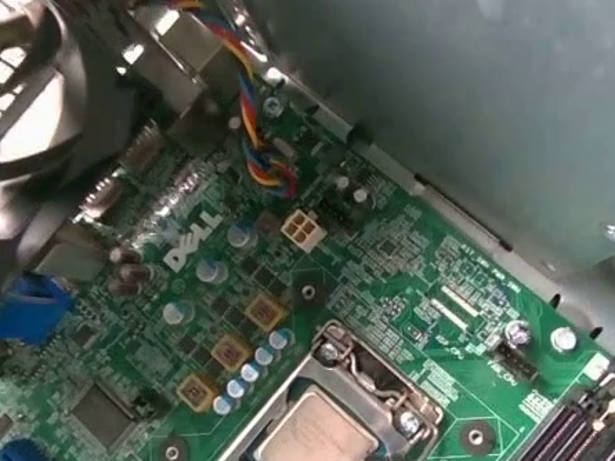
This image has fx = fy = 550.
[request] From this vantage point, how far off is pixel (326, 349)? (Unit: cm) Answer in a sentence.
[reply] Measured from the camera, pixel (326, 349) is 19.1 centimeters away.
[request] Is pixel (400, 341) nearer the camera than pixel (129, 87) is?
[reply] No.
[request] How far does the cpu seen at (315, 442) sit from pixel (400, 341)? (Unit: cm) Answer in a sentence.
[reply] The distance of pixel (400, 341) from the cpu seen at (315, 442) is about 4.5 centimeters.
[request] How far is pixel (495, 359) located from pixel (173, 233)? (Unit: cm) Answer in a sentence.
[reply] Measured in 3D, the distance from pixel (495, 359) to pixel (173, 233) is 12.5 centimeters.
